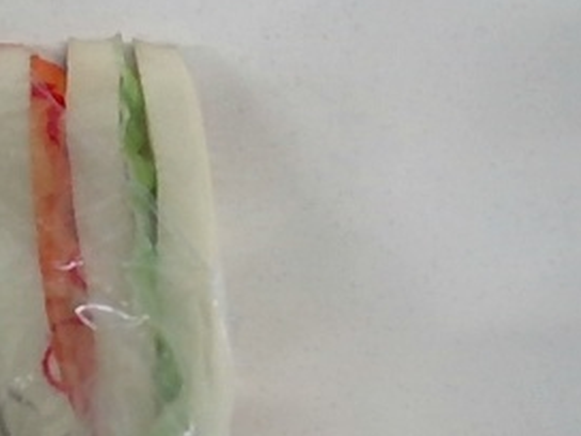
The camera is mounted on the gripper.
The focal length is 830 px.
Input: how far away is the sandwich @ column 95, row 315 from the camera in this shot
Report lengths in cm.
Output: The camera is 14.7 cm from the sandwich @ column 95, row 315.
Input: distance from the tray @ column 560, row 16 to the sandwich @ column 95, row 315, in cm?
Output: They're about 14.3 cm apart.
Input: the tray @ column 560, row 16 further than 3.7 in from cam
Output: Yes
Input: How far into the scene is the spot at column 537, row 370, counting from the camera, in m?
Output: About 0.241 m.
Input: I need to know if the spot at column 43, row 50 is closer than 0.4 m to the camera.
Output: Yes
